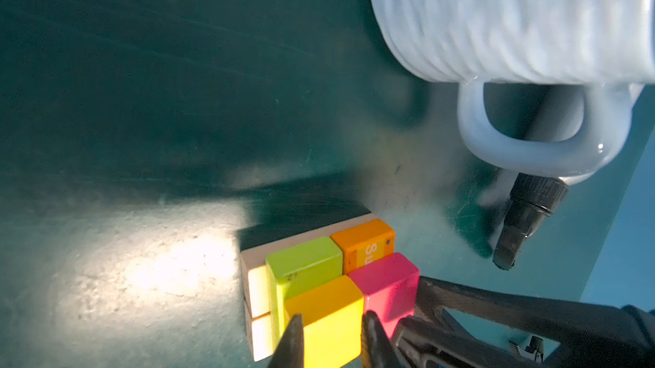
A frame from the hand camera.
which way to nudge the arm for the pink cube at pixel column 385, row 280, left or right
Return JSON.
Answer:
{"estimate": "right"}
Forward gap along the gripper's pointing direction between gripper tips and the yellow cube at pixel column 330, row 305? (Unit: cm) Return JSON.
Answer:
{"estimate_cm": 1.6}
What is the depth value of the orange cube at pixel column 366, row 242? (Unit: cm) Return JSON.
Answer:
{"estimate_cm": 13.0}
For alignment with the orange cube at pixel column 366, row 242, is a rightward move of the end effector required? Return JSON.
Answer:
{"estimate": true}
